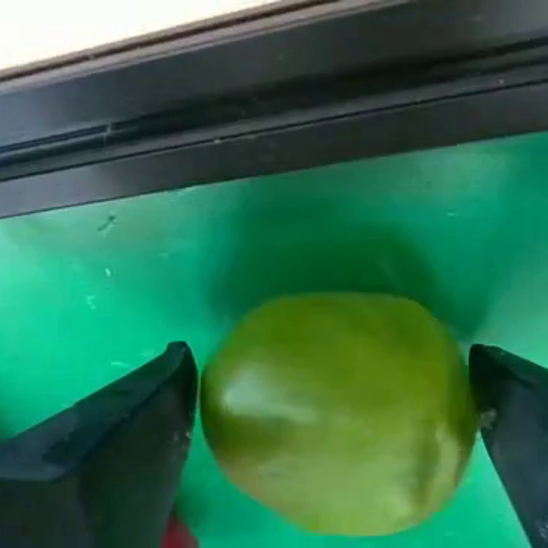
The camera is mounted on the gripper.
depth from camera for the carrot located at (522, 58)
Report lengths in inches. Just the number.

Carrot not visible.

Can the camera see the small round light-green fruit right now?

Yes.

